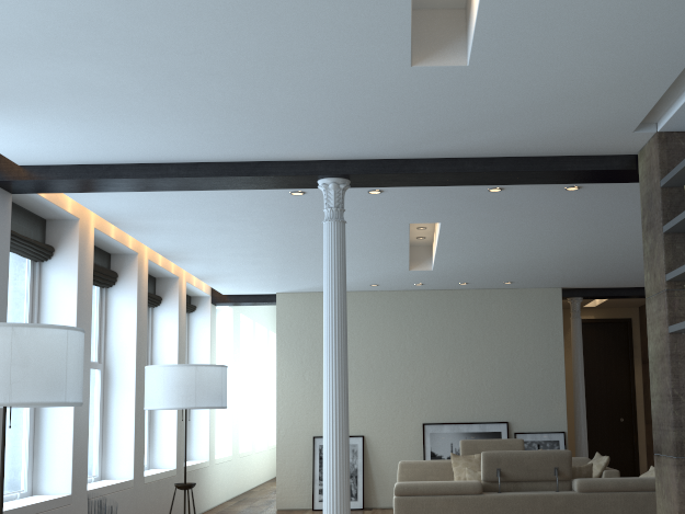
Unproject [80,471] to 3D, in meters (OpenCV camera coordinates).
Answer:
(-2.22, 1.83, 8.42)

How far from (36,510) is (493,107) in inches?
182

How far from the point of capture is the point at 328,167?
6.60 m

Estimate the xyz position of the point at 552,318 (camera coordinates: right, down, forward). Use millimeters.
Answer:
(2952, 860, 13458)

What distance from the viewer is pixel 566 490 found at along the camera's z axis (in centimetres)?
838

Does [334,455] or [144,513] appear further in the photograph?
[144,513]

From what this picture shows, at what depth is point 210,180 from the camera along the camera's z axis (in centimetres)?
673

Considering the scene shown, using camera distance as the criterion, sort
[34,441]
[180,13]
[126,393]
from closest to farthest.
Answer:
1. [180,13]
2. [34,441]
3. [126,393]

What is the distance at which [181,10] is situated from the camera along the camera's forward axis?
4179 mm

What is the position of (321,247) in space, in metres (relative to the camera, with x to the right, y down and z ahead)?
(-0.21, -0.10, 10.05)

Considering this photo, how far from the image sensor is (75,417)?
27.3ft

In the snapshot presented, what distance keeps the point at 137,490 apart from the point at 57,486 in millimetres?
2005

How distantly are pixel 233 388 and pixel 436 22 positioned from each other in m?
11.6

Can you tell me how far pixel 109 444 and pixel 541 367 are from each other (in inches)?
241

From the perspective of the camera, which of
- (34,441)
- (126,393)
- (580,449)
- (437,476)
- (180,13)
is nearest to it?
(180,13)

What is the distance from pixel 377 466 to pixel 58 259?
6.29 meters

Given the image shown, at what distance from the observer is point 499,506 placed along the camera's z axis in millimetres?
8125

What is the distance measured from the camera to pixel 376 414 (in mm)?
13417

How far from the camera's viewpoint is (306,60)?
4.76 m

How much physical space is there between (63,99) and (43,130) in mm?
656

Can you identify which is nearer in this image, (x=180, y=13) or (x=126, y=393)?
(x=180, y=13)

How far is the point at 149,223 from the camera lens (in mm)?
8738

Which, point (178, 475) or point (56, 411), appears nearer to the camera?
point (56, 411)
